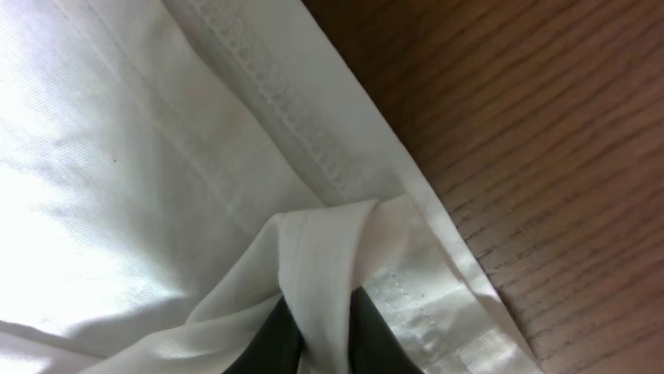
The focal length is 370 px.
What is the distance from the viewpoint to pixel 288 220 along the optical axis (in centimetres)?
9.0

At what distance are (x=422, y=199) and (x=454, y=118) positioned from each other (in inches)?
0.82

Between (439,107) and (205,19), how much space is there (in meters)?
0.06

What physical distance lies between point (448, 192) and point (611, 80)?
4.4cm

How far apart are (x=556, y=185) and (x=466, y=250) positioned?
0.088 feet

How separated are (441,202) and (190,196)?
6.2 cm

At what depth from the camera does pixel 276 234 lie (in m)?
0.09

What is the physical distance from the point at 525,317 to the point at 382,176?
5.7 centimetres

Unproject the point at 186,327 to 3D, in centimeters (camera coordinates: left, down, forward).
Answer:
(4.0, 3.8, 9.9)

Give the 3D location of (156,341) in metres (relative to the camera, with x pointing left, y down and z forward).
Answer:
(0.049, 0.043, 0.101)

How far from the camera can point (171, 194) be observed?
0.293 feet

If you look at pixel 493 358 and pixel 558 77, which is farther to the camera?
pixel 493 358

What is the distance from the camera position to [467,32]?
8.0 centimetres

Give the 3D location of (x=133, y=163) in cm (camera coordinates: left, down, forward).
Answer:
(4.8, -0.6, 8.6)

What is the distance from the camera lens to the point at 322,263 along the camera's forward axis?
0.08m

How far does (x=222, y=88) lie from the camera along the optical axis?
0.08 meters

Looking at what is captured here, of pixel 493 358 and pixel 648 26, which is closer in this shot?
pixel 648 26

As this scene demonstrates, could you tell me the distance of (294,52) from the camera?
0.08 m

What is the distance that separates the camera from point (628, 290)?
9.9 centimetres

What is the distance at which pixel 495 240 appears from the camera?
9.5cm
